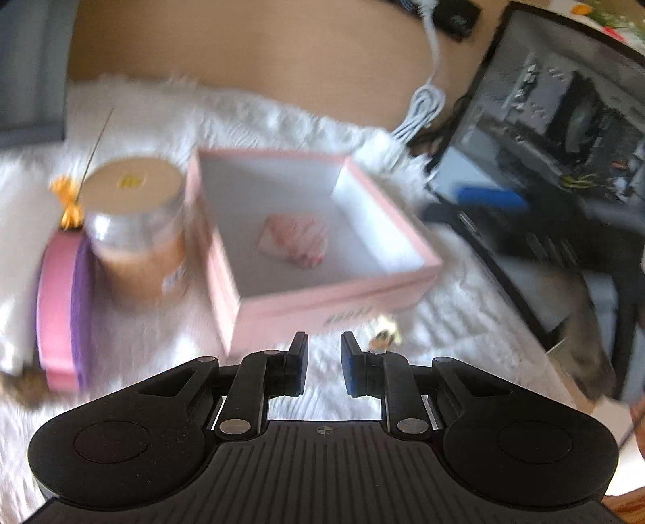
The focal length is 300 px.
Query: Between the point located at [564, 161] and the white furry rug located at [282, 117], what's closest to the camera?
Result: the point located at [564, 161]
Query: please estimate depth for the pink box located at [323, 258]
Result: approx. 32.2 cm
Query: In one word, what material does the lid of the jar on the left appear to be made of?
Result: Wood
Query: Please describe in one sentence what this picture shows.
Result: A black two-fingered gripper is positioned before an open pink box holding a small pink and white item, set on a fluffy white covering with a lidded jar and a pink and purple round object to the left and dark equipment to the right.
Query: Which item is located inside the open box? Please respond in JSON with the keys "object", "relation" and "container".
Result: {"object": "small pink and white item", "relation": "in", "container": "pink box"}
